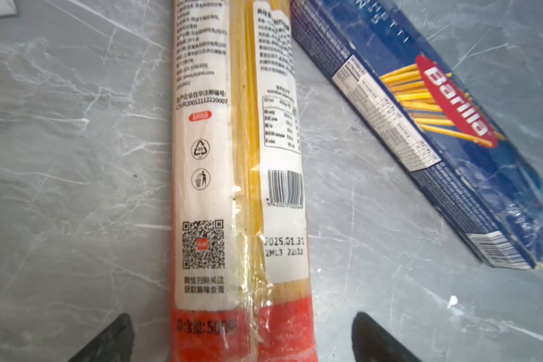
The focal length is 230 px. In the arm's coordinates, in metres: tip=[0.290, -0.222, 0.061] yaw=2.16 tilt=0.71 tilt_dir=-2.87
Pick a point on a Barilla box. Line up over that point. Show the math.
Barilla box: pixel (360, 39)
Spot straight below the gripper: (231, 315)
Error right in the picture ≈ 0.089 m
Error up in the picture ≈ 0.163 m
Picture right, in the arm's axes = (cos(yaw), sin(yaw)) = (cos(2.16), sin(2.16)) = (-0.556, 0.831)
Picture up, in the arm's axes = (-sin(yaw), cos(yaw)) = (-0.831, -0.556)
Move = error right × picture right + error up × picture up = 0.089 × (-0.556, 0.831) + 0.163 × (-0.831, -0.556) = (-0.185, -0.017) m
Goal = tip + move = (0.290, -0.222) + (-0.185, -0.017) = (0.105, -0.239) m
Length of the move = √((-0.185)² + (-0.017)²) = 0.186 m
Already lined up (within 0.02 m)? 0.186 ≥ 0.02, so no
